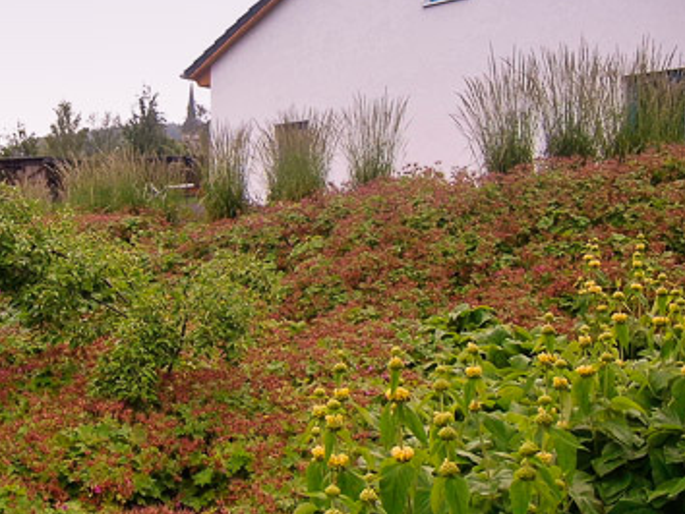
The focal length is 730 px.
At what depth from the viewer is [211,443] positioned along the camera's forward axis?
3.19 meters

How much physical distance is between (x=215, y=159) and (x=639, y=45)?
18.8ft

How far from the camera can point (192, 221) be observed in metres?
9.19

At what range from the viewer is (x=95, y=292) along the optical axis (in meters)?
4.02

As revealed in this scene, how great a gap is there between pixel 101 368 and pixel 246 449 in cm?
96

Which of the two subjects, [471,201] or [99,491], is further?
[471,201]

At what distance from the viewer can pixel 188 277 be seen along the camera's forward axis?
166 inches

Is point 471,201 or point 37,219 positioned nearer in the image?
point 37,219

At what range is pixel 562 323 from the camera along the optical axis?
4.30 m

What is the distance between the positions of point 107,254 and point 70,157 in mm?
8685

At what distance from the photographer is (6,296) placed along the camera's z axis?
190 inches

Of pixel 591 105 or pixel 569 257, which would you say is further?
pixel 591 105

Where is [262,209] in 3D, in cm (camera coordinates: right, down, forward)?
(-98, -56, 885)

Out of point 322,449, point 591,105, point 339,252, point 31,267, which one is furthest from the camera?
point 591,105

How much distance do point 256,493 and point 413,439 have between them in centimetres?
61

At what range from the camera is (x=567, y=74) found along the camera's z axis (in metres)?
8.23

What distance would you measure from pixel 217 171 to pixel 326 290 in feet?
13.7

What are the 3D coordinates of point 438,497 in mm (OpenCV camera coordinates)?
(210, 536, 1628)

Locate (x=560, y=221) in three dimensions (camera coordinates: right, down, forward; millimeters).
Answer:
(1676, -260, 6092)

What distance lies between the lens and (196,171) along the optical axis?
386 inches

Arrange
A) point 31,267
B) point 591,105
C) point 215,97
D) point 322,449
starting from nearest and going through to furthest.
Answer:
point 322,449
point 31,267
point 591,105
point 215,97

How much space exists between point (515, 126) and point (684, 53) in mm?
3299

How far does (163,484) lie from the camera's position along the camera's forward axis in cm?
289
